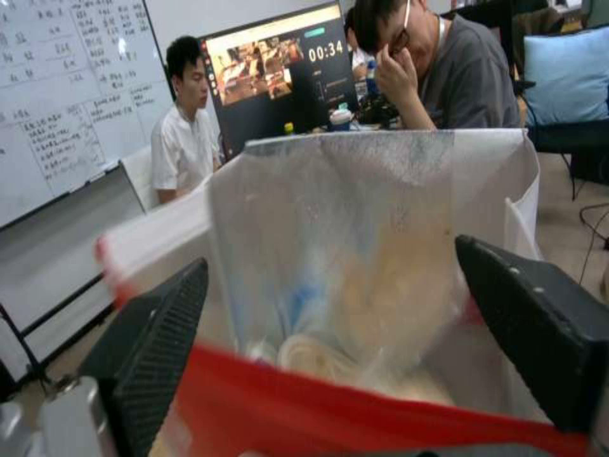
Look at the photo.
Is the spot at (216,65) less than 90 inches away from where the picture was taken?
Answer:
yes
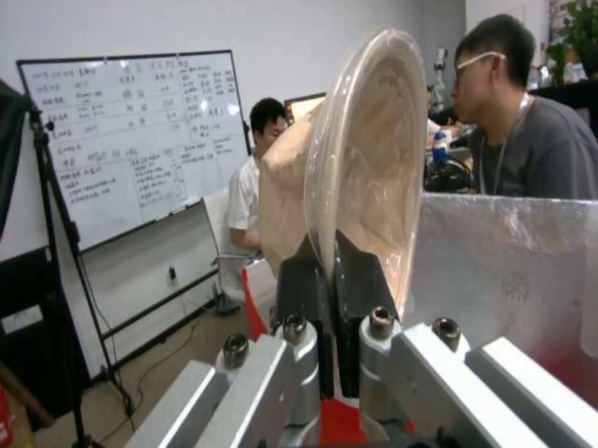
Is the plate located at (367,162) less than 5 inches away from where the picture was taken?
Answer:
no
